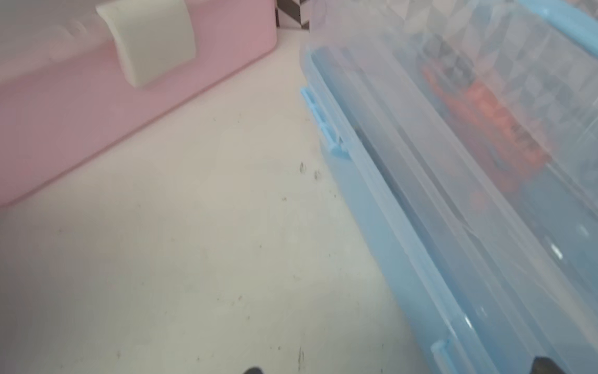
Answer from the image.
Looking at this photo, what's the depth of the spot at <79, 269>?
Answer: 22.3 centimetres
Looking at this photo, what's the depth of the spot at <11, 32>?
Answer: 21.6 centimetres
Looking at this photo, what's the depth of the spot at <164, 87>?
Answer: 29.6 centimetres
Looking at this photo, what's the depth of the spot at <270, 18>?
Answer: 35.0 centimetres
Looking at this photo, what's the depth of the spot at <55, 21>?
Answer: 22.7 centimetres
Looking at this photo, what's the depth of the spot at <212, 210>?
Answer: 24.7 centimetres
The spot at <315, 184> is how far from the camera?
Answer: 25.9 centimetres
